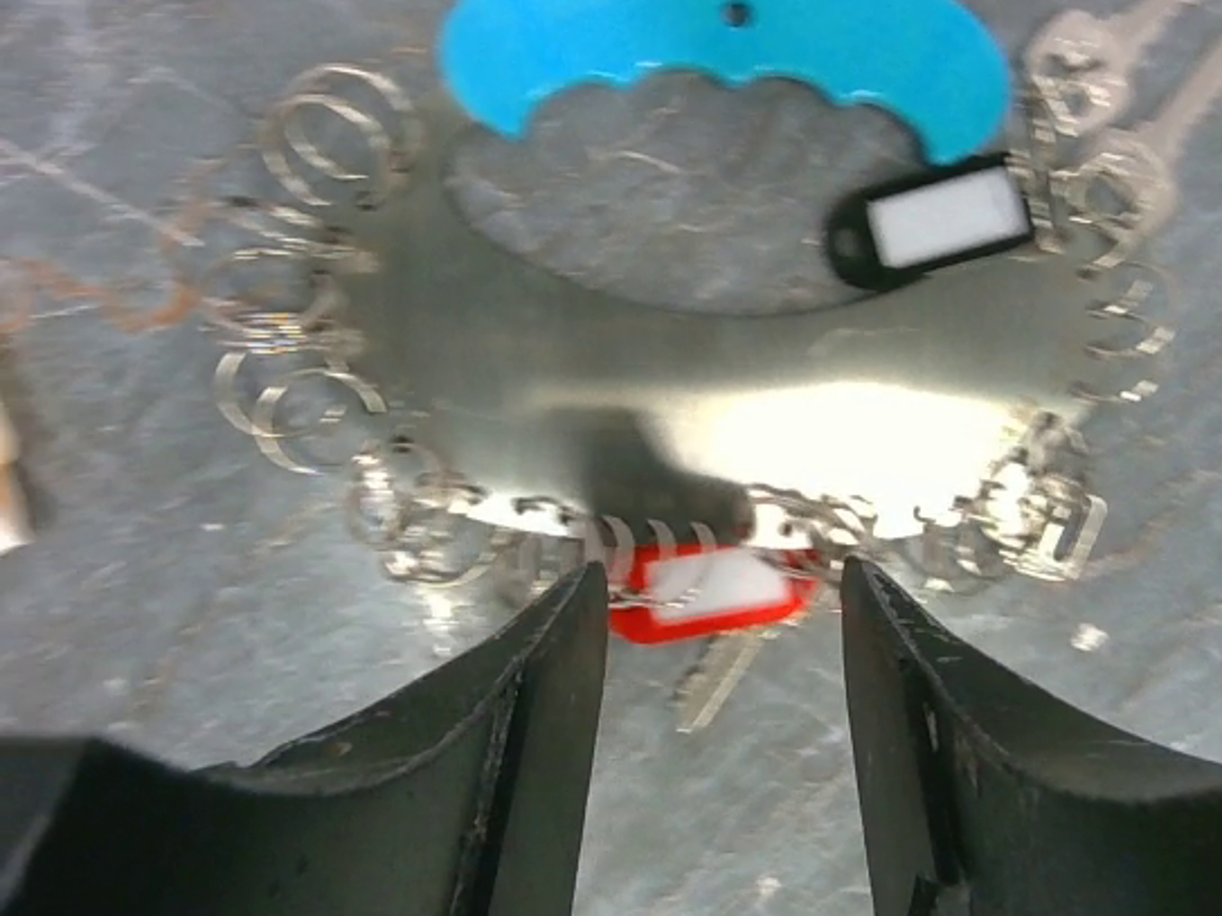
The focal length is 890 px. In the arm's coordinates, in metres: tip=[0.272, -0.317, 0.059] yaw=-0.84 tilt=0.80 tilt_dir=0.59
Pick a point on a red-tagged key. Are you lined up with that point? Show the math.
Red-tagged key: at (710, 593)
Spot straight below the gripper: (696, 541)
Offset right in the image ≈ 0.003 m
Offset up in the image ≈ -0.011 m
Image right, in the arm's axes = (cos(yaw), sin(yaw)) = (cos(-0.84), sin(-0.84)) = (0.667, -0.745)
Image up, in the arm's axes = (-sin(yaw), cos(yaw)) = (0.745, 0.667)
Move = offset right · image right + offset up · image up = 0.003 · (0.667, -0.745) + (-0.011) · (0.745, 0.667) = (-0.006, -0.010) m
Goal = tip + move = (0.272, -0.317) + (-0.006, -0.010) = (0.266, -0.327) m
Length of the move = √((-0.006)² + (-0.010)²) = 0.012 m
Lined up (within 0.02 m)? 0.012 < 0.02, so yes
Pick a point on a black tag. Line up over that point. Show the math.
Black tag: at (928, 223)
Spot straight below the gripper: (696, 541)
Offset right in the image ≈ 0.051 m
Offset up in the image ≈ 0.069 m
Image right, in the arm's axes = (cos(yaw), sin(yaw)) = (cos(-0.84), sin(-0.84)) = (0.667, -0.745)
Image up, in the arm's axes = (-sin(yaw), cos(yaw)) = (0.745, 0.667)
Move = offset right · image right + offset up · image up = 0.051 · (0.667, -0.745) + 0.069 · (0.745, 0.667) = (0.085, 0.008) m
Goal = tip + move = (0.272, -0.317) + (0.085, 0.008) = (0.357, -0.309) m
Length of the move = √(0.085² + 0.008²) = 0.085 m
Lined up before moving (within 0.02 m)? 0.085 ≥ 0.02, so no
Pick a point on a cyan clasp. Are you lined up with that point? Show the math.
Cyan clasp: at (721, 34)
Spot straight below the gripper: (696, 541)
Offset right in the image ≈ 0.006 m
Offset up in the image ≈ 0.105 m
Image right, in the arm's axes = (cos(yaw), sin(yaw)) = (cos(-0.84), sin(-0.84)) = (0.667, -0.745)
Image up, in the arm's axes = (-sin(yaw), cos(yaw)) = (0.745, 0.667)
Move = offset right · image right + offset up · image up = 0.006 · (0.667, -0.745) + 0.105 · (0.745, 0.667) = (0.082, 0.066) m
Goal = tip + move = (0.272, -0.317) + (0.082, 0.066) = (0.354, -0.251) m
Length of the move = √(0.082² + 0.066²) = 0.105 m
Lined up (within 0.02 m)? 0.105 ≥ 0.02, so no
